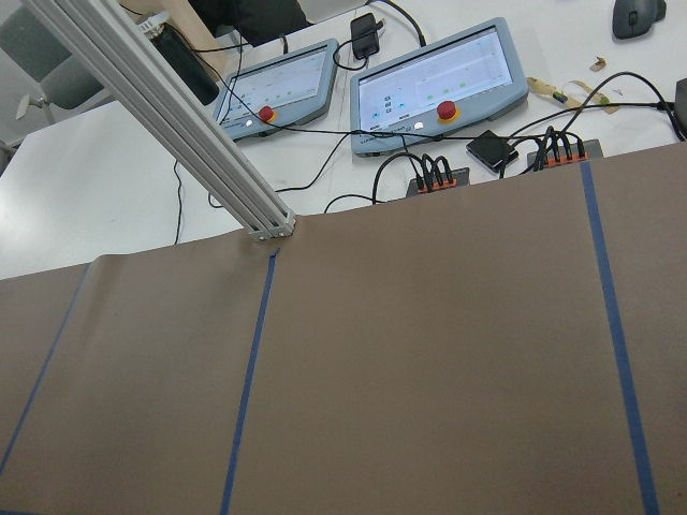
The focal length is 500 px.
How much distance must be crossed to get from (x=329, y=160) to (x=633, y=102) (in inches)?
19.12

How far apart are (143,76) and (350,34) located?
71.1 centimetres

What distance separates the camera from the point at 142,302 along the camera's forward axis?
29.71 inches

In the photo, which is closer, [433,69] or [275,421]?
[275,421]

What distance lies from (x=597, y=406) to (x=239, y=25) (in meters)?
1.38

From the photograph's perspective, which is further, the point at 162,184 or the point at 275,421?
the point at 162,184

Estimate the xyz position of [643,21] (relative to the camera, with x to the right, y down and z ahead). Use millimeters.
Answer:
(446, -349, 737)

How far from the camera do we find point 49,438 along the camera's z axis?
2.245ft

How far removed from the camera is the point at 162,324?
70.9 cm

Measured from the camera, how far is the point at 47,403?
0.72 meters

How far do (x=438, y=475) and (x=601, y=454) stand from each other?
0.451ft

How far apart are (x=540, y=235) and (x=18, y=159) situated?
1.62m

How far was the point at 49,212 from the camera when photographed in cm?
126.5

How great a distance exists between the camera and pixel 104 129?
1.39 m

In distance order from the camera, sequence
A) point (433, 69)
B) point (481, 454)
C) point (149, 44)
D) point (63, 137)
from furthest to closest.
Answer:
point (63, 137) → point (433, 69) → point (149, 44) → point (481, 454)

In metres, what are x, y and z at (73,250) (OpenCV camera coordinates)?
(-0.612, -0.012, 1.120)

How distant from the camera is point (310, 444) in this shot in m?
0.52

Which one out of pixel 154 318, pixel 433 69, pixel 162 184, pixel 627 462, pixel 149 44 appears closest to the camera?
pixel 627 462

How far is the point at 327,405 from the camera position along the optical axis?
0.53m

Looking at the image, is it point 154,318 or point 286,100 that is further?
point 286,100

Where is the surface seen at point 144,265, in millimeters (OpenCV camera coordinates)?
(-323, 16, 801)

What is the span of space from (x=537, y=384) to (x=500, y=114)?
472mm

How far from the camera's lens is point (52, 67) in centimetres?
224.0
